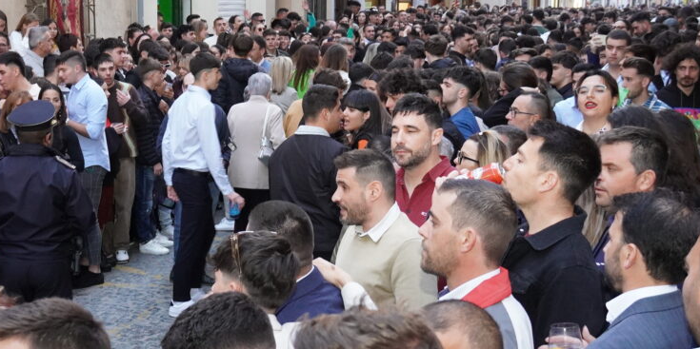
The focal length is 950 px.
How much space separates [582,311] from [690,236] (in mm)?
545

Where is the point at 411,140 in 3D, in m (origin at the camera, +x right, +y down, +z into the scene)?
(0.33, -0.18, 5.18)

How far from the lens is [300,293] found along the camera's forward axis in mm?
3839

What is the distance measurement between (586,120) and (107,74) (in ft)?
13.5

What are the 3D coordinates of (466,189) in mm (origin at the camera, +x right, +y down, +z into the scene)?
(424, 57, 3565)

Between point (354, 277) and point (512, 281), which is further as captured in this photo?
point (354, 277)

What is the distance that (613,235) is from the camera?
3.35m

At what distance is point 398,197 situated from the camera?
210 inches

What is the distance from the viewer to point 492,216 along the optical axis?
349cm

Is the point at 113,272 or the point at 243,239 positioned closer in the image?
the point at 243,239

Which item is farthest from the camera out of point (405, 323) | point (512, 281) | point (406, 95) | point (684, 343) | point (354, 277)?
point (406, 95)

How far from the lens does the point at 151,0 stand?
58.0 feet

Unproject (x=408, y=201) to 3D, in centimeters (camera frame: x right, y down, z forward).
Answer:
(31, 15, 525)

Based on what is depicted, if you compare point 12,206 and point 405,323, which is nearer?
point 405,323

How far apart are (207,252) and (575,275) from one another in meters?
4.58

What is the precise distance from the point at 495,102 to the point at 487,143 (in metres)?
3.25

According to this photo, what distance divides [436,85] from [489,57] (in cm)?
310

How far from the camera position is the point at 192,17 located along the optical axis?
1637cm

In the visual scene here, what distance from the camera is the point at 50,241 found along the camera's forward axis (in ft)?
18.3

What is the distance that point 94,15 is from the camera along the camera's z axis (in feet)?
52.5

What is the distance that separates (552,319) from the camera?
3.55m

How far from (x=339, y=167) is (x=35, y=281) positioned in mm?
2148

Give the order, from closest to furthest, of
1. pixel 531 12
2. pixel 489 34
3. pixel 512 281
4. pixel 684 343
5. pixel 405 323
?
pixel 405 323 → pixel 684 343 → pixel 512 281 → pixel 489 34 → pixel 531 12
